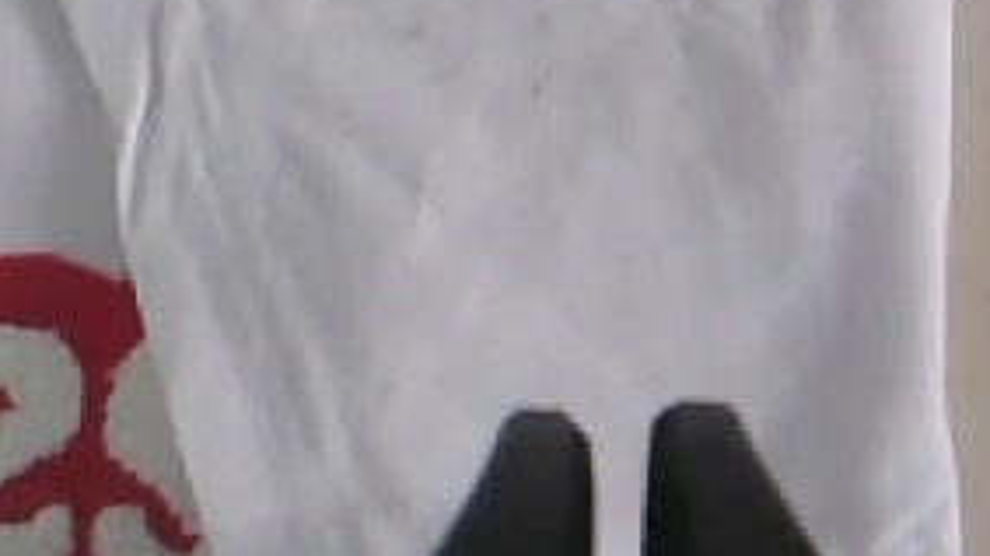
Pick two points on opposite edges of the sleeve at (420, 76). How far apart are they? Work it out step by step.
Actual size ≈ 14.5 cm
Edge pixels: (87, 64), (951, 96)
Apparent size = √((951 − 87)² + (96 − 64)²) = 865 px
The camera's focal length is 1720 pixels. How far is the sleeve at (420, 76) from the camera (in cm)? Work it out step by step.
Distance from the camera = focal length × actual size ÷ apparent size = 1720 × 14.5 ÷ 865 = 28.8 cm
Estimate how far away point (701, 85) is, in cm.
28.2
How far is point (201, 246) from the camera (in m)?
0.284
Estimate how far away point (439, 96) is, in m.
0.286
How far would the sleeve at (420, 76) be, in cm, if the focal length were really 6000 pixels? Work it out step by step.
Distance from the camera = focal length × actual size ÷ apparent size = 6000 × 14.5 ÷ 865 = 100.6 cm
